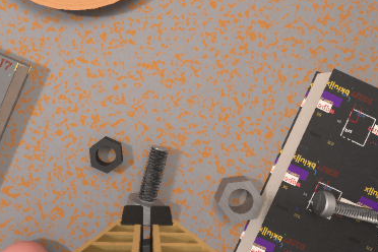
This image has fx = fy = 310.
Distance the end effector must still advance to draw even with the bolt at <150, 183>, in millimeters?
110

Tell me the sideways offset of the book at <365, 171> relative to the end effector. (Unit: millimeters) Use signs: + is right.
+172

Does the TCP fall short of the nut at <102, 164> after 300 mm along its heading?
no

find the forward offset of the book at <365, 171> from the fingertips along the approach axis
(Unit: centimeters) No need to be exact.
11

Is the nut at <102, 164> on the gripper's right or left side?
left

